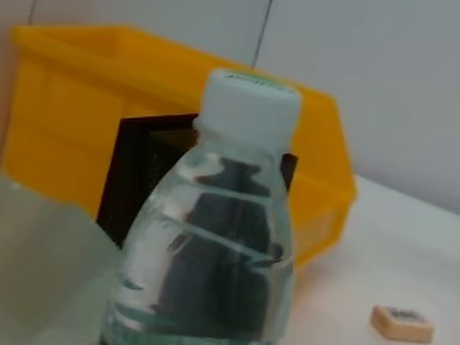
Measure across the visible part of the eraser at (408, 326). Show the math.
Physical span ≈ 3.9 cm
Opposite edges: (369, 320), (434, 331)
Span in the image = √((434 − 369)² + (331 − 320)²) = 66 px
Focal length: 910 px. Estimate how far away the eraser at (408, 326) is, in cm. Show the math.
Depth = focal length × physical span ÷ span in the image = 910 × 3.9 ÷ 66 = 53.8 cm
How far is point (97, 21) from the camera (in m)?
0.72
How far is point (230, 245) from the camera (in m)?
0.29
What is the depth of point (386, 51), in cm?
94.3
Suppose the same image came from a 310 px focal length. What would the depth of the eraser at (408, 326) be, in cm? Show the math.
Depth = focal length × physical span ÷ span in the image = 310 × 3.9 ÷ 66 = 18.3 cm
